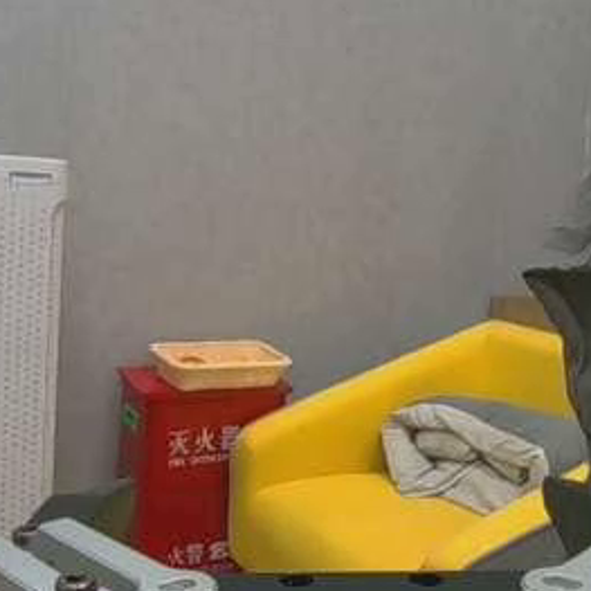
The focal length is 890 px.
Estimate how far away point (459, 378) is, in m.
1.705
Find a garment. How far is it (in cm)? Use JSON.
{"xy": [479, 455], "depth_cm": 150.0}
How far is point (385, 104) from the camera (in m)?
2.007
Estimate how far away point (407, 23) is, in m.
2.009
